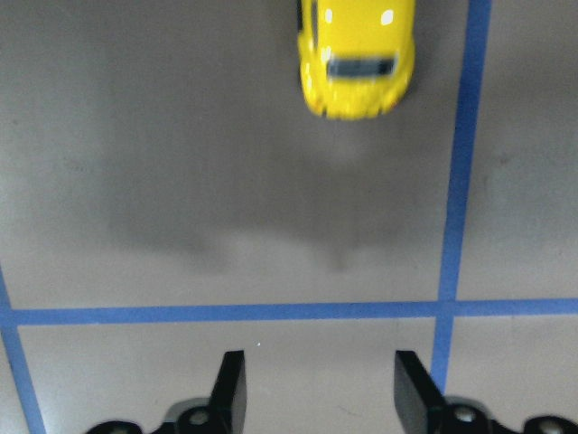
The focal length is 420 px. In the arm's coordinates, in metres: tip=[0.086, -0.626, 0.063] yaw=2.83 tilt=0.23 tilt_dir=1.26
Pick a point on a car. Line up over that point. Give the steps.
Car: at (356, 44)
Going straight down, the gripper lands at: (314, 284)
Error right in the picture ~ 0.012 m
Error up in the picture ~ 0.116 m
Picture right, in the arm's axes = (cos(yaw), sin(yaw)) = (cos(2.83), sin(2.83)) = (-0.952, 0.307)
Picture up, in the arm's axes = (-sin(yaw), cos(yaw)) = (-0.307, -0.952)
Move = error right * picture right + error up * picture up = 0.012 * (-0.952, 0.307) + 0.116 * (-0.307, -0.952) = (-0.047, -0.107) m
Target = tip + move = (0.086, -0.626) + (-0.047, -0.107) = (0.039, -0.733) m
Length of the move = sqrt((-0.047)**2 + (-0.107)**2) = 0.117 m
Lined up before moving (within 0.02 m)? 0.117 >= 0.02, so no
